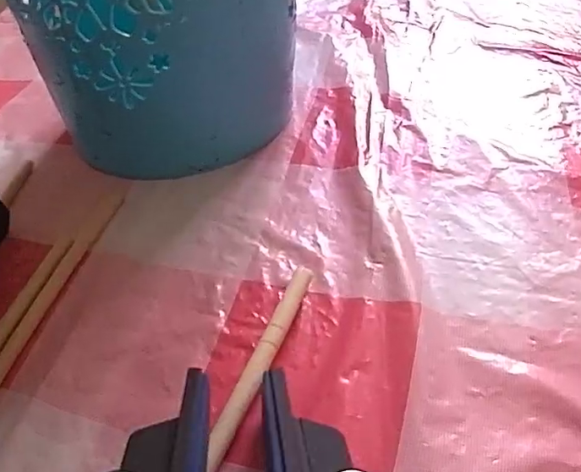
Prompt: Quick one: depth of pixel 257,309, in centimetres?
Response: Roughly 15 centimetres from the viewpoint.

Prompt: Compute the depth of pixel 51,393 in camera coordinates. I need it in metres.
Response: 0.13 metres, roughly.

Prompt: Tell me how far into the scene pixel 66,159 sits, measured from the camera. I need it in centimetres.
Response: Maybe 21 centimetres.

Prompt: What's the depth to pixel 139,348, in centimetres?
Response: I'd say 14 centimetres.

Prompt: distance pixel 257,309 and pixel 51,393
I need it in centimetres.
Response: I get 6 centimetres.

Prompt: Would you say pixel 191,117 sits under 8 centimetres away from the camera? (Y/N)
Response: N

